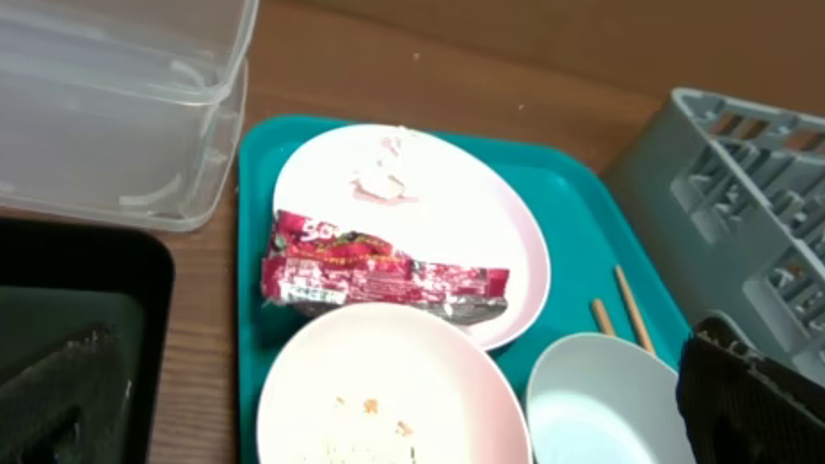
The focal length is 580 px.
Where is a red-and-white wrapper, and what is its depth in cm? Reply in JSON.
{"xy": [329, 269], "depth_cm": 29.3}
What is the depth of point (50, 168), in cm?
31.8
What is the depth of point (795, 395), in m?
0.07
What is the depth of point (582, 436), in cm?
31.4
